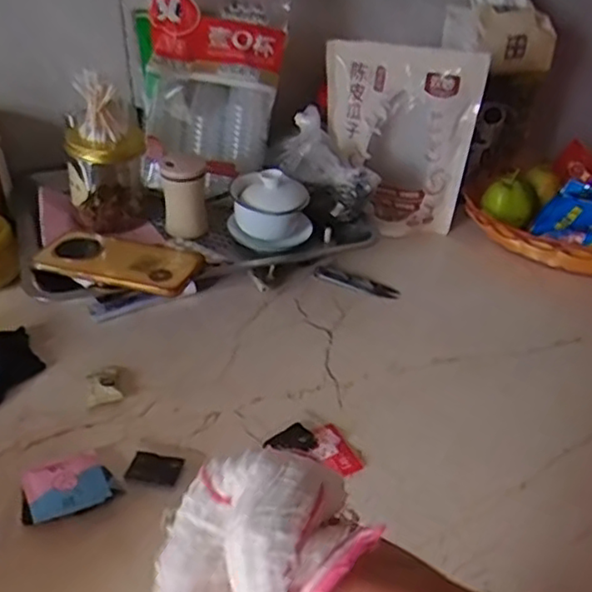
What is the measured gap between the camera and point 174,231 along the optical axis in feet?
2.547

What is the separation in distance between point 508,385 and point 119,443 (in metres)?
0.376

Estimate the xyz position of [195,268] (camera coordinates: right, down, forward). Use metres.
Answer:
(-0.103, -0.028, 0.670)

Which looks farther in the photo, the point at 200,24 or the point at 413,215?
the point at 413,215

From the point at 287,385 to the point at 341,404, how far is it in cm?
5.8

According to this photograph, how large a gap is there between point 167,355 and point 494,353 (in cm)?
34.0

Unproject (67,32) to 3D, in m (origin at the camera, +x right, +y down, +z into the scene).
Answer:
(-0.266, -0.308, 0.780)

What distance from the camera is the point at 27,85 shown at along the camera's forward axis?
2.566ft

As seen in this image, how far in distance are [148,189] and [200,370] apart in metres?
0.264

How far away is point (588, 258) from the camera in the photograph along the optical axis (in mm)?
768

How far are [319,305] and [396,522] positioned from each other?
29.4 centimetres

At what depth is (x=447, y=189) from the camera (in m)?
0.865

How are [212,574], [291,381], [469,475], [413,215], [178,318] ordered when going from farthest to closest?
[413,215] → [178,318] → [291,381] → [469,475] → [212,574]

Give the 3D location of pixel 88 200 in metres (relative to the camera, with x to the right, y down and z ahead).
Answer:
(-0.237, -0.109, 0.757)

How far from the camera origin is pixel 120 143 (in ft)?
2.370

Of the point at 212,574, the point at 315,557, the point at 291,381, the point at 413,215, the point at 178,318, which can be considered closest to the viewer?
the point at 315,557

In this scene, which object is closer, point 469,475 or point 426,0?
point 469,475

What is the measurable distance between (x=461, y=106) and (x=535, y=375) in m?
0.342

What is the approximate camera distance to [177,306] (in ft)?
2.396

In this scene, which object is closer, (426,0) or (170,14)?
(170,14)

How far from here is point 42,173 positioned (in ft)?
2.680

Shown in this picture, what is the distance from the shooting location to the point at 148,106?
2.695 feet

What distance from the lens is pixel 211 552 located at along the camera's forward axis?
216 mm
